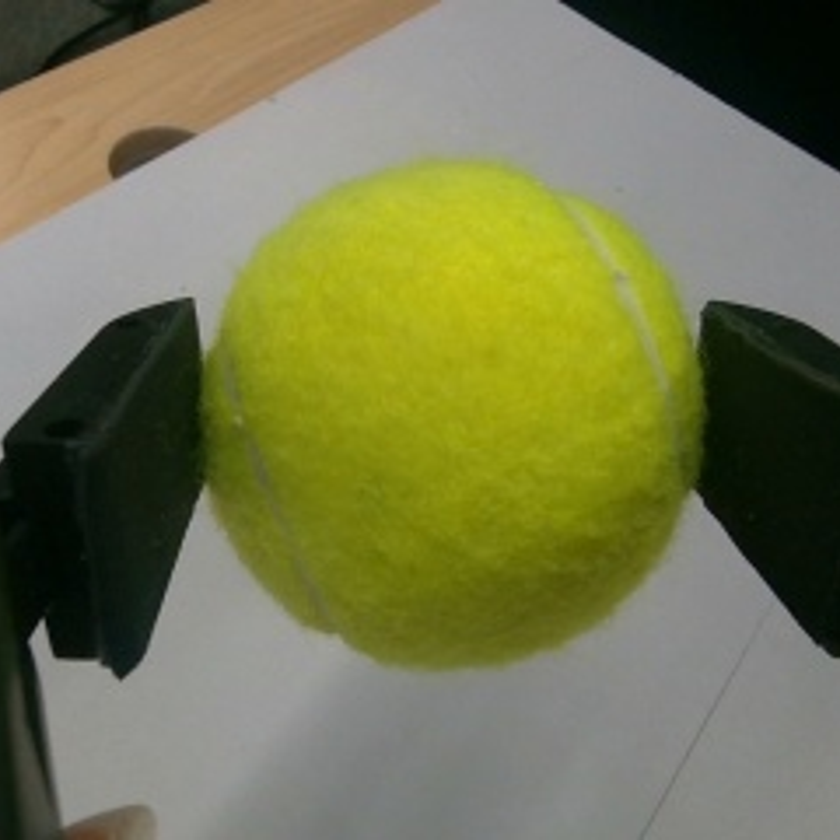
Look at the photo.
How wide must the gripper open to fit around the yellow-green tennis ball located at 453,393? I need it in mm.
I'd say 53 millimetres.

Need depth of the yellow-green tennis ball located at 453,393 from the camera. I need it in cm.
Approximately 6.9 centimetres.

